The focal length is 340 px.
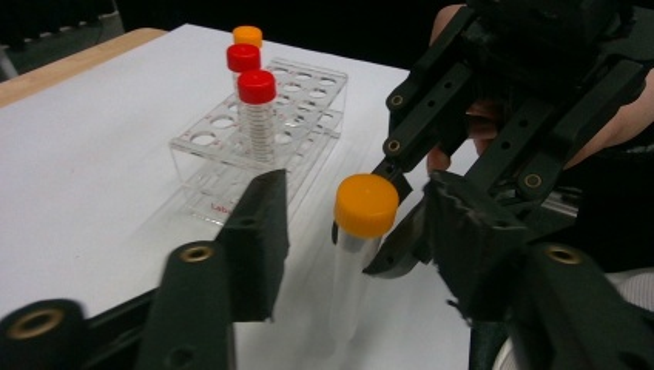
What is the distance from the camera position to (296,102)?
277 millimetres

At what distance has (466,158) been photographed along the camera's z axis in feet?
1.15

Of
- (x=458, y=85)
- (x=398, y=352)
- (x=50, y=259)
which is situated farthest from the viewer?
(x=50, y=259)

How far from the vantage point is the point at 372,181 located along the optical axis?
4.56 inches

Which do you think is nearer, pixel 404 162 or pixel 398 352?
pixel 404 162

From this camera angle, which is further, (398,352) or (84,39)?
(84,39)

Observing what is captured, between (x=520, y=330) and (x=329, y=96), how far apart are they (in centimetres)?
24.7

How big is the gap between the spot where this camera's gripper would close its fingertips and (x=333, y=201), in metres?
0.18

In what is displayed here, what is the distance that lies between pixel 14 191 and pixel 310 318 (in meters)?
0.27

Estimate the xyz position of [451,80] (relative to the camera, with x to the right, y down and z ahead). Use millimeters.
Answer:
(55, -46, 148)

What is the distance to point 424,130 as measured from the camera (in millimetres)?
149

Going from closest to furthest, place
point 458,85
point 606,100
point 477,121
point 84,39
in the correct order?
point 606,100
point 458,85
point 477,121
point 84,39

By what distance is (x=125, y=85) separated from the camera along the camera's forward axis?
1.354ft

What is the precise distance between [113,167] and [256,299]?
292mm

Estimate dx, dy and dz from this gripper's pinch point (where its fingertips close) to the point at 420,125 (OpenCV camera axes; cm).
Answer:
(3.2, -3.4, 3.5)

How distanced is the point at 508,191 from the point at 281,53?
0.46m

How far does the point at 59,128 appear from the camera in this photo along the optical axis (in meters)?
0.34

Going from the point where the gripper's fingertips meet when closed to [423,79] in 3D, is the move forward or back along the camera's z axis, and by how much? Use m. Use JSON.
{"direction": "forward", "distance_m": 0.040}

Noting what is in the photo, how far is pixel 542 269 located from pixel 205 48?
1.795 feet

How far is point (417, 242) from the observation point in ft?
0.42

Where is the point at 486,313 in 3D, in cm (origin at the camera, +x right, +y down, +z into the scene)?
(3.7, 3.0, 7.7)

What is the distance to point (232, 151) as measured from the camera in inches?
8.77

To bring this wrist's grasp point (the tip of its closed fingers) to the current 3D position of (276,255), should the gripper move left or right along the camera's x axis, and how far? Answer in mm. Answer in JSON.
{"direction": "left", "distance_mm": 23}

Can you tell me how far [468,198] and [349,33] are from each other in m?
0.93

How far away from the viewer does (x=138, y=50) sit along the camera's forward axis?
490mm

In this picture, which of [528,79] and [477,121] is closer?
[528,79]

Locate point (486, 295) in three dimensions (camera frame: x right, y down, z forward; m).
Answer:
(0.036, 0.025, 0.075)
